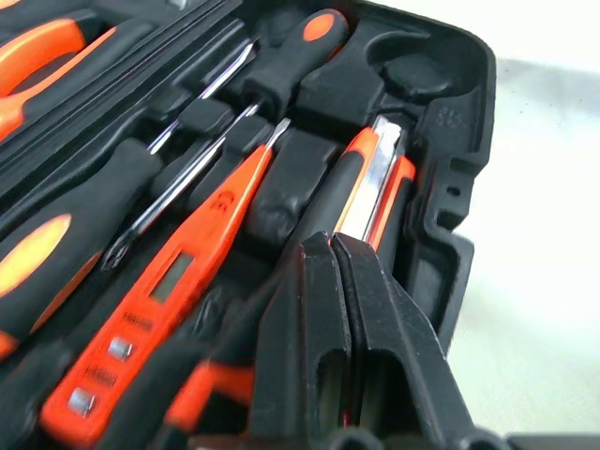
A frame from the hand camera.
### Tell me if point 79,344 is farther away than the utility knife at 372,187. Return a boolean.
False

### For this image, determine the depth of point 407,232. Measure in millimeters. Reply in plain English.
Point 407,232 appears at a camera distance of 125 millimeters.

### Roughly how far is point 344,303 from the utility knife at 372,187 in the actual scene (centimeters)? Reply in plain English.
The 3D distance between point 344,303 and the utility knife at 372,187 comes to 7.6 centimeters.

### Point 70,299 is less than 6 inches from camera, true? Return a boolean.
True

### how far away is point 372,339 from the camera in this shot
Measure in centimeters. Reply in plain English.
The distance between the lens and point 372,339 is 5.9 centimeters.

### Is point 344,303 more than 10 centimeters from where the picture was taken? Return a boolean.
False

